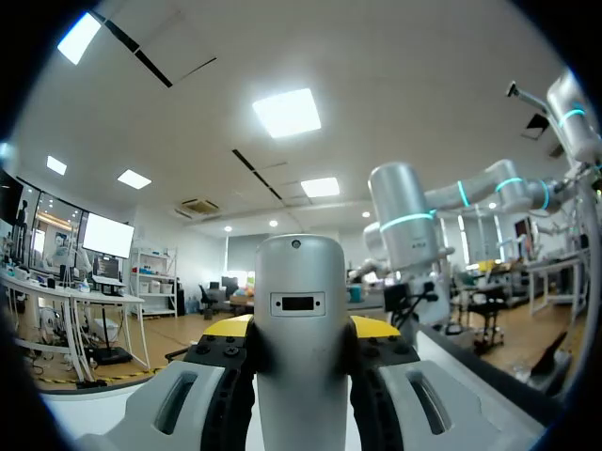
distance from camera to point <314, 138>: 231 cm
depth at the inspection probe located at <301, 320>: 8 cm
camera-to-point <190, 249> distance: 490 cm
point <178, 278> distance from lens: 436 cm
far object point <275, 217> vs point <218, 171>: Point <275, 217>
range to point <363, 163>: 282 cm
